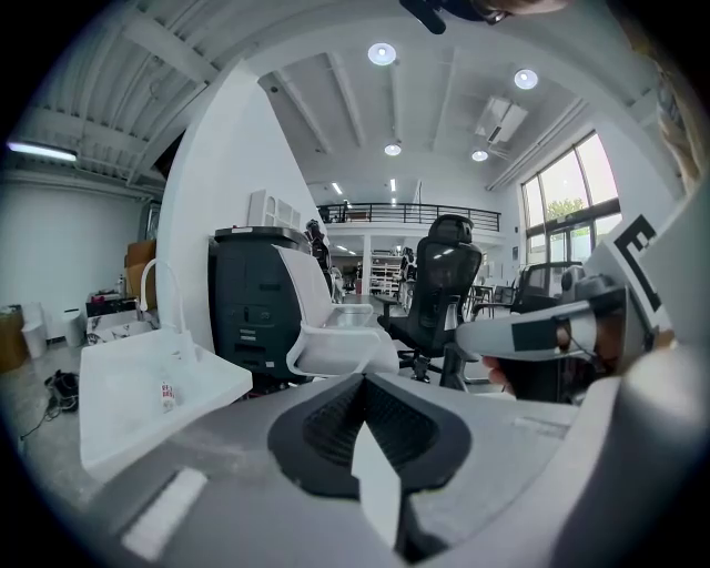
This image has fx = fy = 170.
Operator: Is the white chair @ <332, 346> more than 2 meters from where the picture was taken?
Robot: Nope
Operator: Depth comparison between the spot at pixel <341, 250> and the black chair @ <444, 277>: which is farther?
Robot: That's the spot at pixel <341, 250>.
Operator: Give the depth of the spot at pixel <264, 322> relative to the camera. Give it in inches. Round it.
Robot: Depth: 33 inches.
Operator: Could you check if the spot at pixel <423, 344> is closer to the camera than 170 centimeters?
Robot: Yep
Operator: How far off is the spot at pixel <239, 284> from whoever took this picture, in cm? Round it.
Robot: Close to 82 centimeters.
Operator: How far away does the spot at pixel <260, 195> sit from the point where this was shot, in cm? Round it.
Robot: The camera is 193 centimeters from the spot at pixel <260, 195>.
